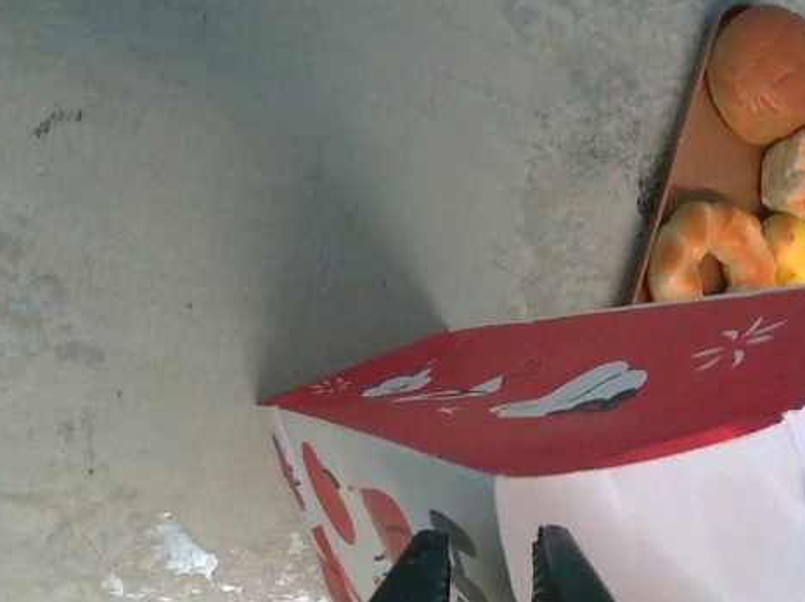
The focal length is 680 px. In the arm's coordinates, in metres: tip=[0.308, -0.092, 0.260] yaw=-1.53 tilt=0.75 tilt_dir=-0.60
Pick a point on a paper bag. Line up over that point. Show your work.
Paper bag: at (646, 428)
Where the gripper would land: (231, 452)
Gap right in the image ≈ 0.031 m
Gap up in the image ≈ 0.018 m
Image right, in the arm's axes = (cos(yaw), sin(yaw)) = (cos(-1.53), sin(-1.53)) = (0.041, -0.999)
Image up, in the arm's axes = (-sin(yaw), cos(yaw)) = (0.999, 0.041)
Move = gap right · image right + gap up · image up = 0.031 · (0.041, -0.999) + 0.018 · (0.999, 0.041) = (0.019, -0.030) m
Goal = tip + move = (0.308, -0.092) + (0.019, -0.030) = (0.327, -0.122) m
Length of the move = √(0.019² + (-0.030)²) = 0.036 m
Lined up before the move (within 0.02 m)? 0.036 ≥ 0.02, so no
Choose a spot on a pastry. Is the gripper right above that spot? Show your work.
Pastry: at (715, 229)
Where the gripper would land: (231, 452)
Gap right in the image ≈ 0.285 m
Gap up in the image ≈ 0.131 m
Image right, in the arm's axes = (cos(yaw), sin(yaw)) = (cos(-1.53), sin(-1.53)) = (0.041, -0.999)
Image up, in the arm's axes = (-sin(yaw), cos(yaw)) = (0.999, 0.041)
Move = gap right · image right + gap up · image up = 0.285 · (0.041, -0.999) + 0.131 · (0.999, 0.041) = (0.143, -0.279) m
Goal = tip + move = (0.308, -0.092) + (0.143, -0.279) = (0.451, -0.371) m
Length of the move = √(0.143² + (-0.279)²) = 0.314 m
Lined up (within 0.02 m)? 0.314 ≥ 0.02, so no
